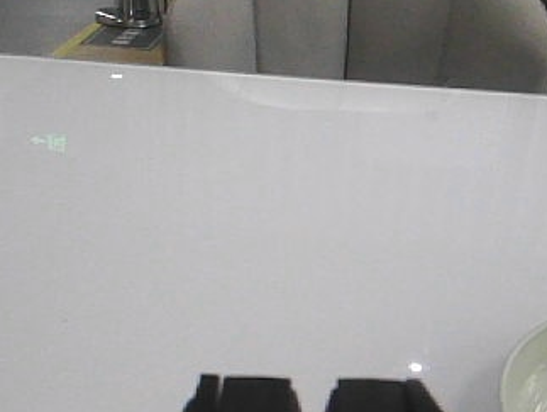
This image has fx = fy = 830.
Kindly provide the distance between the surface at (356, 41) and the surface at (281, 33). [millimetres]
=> 105 millimetres
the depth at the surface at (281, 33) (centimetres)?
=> 110.8 centimetres
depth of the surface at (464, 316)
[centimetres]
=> 46.2 centimetres
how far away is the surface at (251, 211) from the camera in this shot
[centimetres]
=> 58.1 centimetres
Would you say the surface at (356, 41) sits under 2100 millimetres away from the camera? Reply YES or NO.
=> YES
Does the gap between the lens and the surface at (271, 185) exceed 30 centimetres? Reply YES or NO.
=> YES
